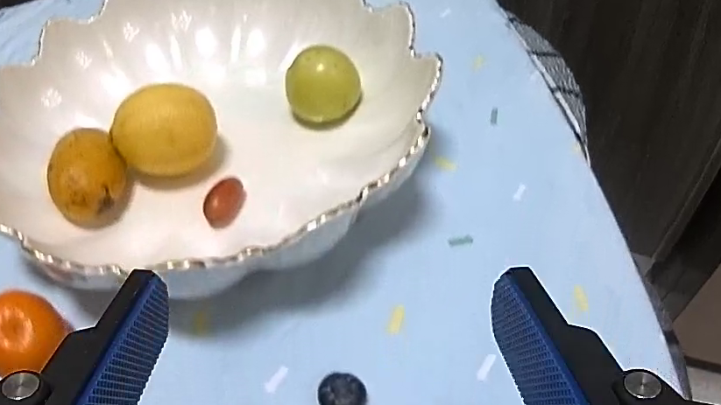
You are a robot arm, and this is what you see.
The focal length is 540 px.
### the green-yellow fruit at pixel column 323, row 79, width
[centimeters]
Width-wise, the green-yellow fruit at pixel column 323, row 79 comes in at 4.6 centimeters.

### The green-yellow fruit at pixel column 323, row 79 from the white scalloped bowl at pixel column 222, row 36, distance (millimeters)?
The distance of the green-yellow fruit at pixel column 323, row 79 from the white scalloped bowl at pixel column 222, row 36 is about 114 millimeters.

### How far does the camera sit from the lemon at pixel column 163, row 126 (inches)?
The lemon at pixel column 163, row 126 is at a depth of 11.3 inches.

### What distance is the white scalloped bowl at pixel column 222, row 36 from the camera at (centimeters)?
The white scalloped bowl at pixel column 222, row 36 lies at roughly 40.0 centimeters from the camera.

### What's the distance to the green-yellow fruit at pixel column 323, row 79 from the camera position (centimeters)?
The green-yellow fruit at pixel column 323, row 79 has a depth from the camera of 32.8 centimeters.

